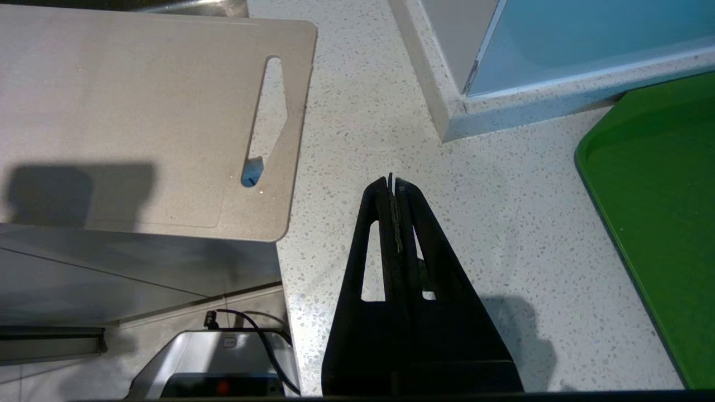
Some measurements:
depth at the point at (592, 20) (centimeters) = 23.6
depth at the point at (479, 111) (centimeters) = 28.7
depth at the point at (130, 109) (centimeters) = 35.0
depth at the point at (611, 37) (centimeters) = 25.8
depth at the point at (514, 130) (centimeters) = 32.9
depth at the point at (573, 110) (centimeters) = 32.6
